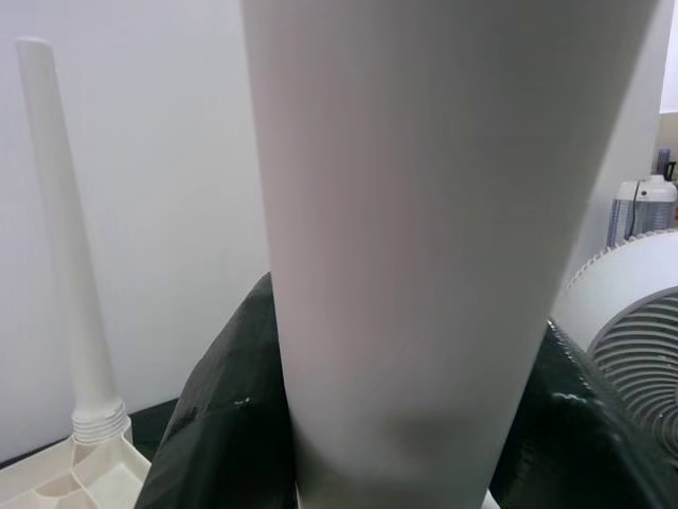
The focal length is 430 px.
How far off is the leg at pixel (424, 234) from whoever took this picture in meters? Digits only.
0.052
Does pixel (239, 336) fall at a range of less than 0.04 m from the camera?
No.
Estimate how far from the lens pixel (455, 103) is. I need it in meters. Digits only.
0.045
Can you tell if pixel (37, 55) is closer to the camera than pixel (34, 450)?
Yes.
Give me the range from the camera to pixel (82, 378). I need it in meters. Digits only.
0.453
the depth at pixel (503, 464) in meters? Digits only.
0.063
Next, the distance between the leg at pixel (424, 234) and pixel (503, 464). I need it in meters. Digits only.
0.037
